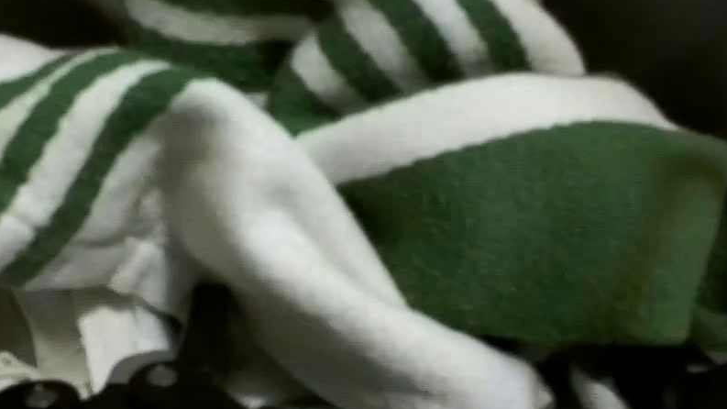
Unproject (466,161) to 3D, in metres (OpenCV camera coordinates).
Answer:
(0.019, -0.008, 0.135)

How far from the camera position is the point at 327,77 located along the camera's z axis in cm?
15.4

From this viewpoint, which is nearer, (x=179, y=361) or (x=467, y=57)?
(x=179, y=361)

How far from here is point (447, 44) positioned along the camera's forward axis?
14.6 cm

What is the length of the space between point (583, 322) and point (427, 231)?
3.3 centimetres

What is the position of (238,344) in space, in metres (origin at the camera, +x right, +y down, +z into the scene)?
(-0.029, 0.032, 0.152)

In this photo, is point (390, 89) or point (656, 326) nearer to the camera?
point (656, 326)

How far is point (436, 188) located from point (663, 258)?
1.67 inches

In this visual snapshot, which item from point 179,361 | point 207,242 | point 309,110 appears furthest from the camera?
point 309,110

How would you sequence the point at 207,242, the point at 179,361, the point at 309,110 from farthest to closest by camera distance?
the point at 309,110 → the point at 207,242 → the point at 179,361

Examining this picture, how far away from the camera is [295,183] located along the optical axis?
0.133 meters

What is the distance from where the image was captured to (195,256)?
0.143 m

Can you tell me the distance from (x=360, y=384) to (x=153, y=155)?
6.4 centimetres

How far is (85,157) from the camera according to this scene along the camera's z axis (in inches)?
5.20

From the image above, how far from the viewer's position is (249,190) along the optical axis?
13.0 centimetres

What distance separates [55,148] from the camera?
0.430 ft

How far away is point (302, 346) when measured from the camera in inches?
5.43

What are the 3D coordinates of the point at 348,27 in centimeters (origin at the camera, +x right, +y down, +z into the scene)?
(-0.4, -3.8, 14.9)

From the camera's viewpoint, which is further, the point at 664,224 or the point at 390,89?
the point at 390,89

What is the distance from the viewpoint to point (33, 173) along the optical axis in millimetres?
131

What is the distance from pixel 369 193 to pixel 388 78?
2.7cm

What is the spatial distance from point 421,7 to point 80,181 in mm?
79

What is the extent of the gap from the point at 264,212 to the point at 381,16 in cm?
4.9
